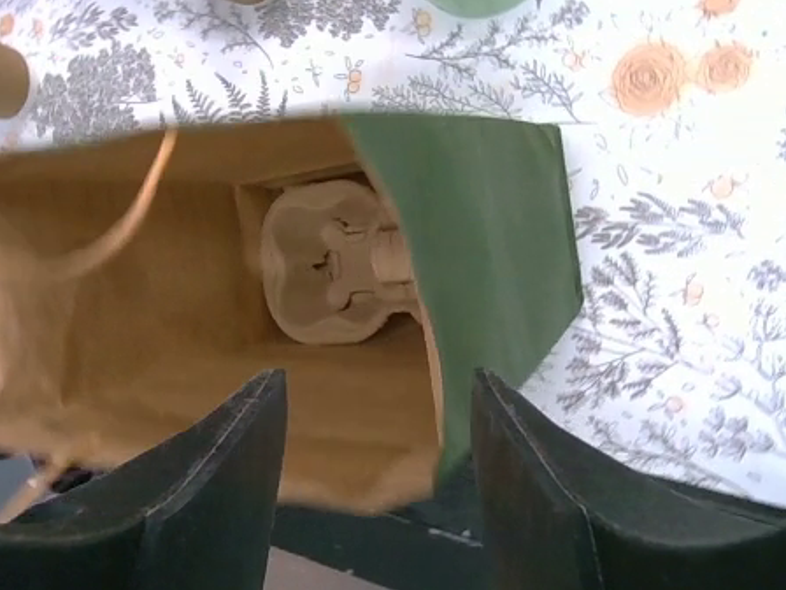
Which half of the frame is the worse place to drop a tool that must not touch the part of the bag seen at (95, 290), left or right? Answer: Left
If you faced the camera, which of your ears, left or right, would be nearer to the bag seen at (95, 290)? Answer: Right
